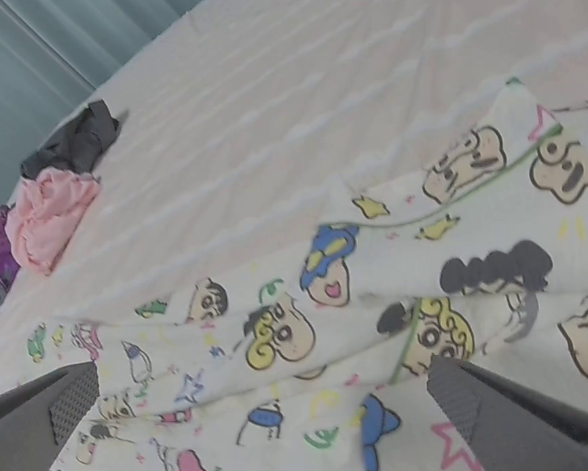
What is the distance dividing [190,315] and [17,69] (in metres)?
1.853

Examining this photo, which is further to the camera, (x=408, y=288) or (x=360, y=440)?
(x=408, y=288)

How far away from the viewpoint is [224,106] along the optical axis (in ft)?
1.443

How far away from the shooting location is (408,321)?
167 millimetres

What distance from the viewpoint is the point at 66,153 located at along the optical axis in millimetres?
596

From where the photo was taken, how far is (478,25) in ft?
0.845

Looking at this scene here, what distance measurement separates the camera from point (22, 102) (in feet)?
4.686

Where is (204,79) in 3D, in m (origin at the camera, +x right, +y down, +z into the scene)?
(-0.151, -0.264, 0.547)

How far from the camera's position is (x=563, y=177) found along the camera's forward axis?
0.130 m

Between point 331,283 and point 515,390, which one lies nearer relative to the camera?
point 515,390

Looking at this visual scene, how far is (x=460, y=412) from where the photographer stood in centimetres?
8.7

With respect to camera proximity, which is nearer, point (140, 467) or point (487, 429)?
point (487, 429)

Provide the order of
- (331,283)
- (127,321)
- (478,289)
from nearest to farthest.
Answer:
(478,289) < (331,283) < (127,321)

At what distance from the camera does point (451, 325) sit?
16.0cm

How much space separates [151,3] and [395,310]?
1.631 m

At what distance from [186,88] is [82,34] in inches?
48.27

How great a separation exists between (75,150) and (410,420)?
0.727m

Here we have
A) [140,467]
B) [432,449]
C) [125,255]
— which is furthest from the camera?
[125,255]

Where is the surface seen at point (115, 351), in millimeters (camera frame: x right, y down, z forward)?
(-152, 104, 277)

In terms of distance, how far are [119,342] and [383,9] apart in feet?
1.444

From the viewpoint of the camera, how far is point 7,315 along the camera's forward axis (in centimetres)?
52.0

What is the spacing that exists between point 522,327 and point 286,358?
4.69 inches

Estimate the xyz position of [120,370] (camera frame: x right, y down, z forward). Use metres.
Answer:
(-0.140, 0.115, 0.263)
